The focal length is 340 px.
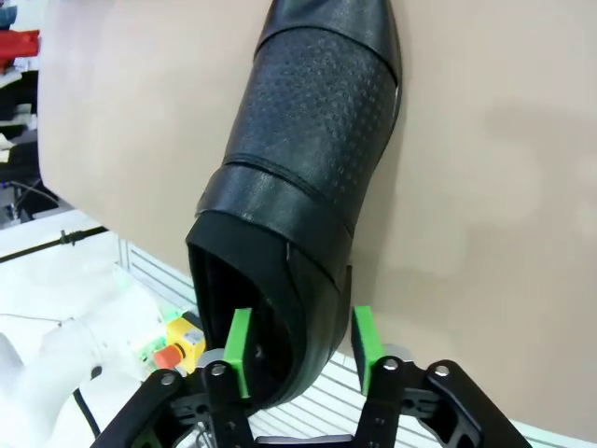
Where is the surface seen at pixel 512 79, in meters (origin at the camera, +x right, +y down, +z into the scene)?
(0.108, -0.075, 0.134)

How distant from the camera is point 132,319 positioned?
1.810 feet

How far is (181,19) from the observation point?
9.21 inches

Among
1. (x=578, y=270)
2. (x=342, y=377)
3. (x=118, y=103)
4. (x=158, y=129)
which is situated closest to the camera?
(x=578, y=270)

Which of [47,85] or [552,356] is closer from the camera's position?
[552,356]

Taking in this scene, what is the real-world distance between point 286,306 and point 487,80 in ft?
0.480

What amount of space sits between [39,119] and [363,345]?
0.660 metres

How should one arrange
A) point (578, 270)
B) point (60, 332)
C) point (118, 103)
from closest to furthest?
point (578, 270) < point (118, 103) < point (60, 332)

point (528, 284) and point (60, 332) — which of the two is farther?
point (60, 332)

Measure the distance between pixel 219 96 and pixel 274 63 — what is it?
0.102 metres

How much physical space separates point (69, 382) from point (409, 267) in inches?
22.15

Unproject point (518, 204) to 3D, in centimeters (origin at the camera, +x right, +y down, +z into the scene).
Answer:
(11.4, -1.2, 15.0)

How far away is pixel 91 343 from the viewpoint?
480 mm

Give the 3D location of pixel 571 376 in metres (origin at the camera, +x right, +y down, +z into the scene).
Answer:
(0.172, 0.093, 0.147)

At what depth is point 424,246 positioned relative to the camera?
0.605ft

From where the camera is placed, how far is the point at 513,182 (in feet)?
0.487

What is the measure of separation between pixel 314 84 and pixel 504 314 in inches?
6.34

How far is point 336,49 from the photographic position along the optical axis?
13.6cm

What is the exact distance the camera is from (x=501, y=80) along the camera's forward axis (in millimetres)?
137

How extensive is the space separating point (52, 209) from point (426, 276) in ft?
10.333

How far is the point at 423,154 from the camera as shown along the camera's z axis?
17.1cm

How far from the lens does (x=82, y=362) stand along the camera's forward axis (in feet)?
1.513
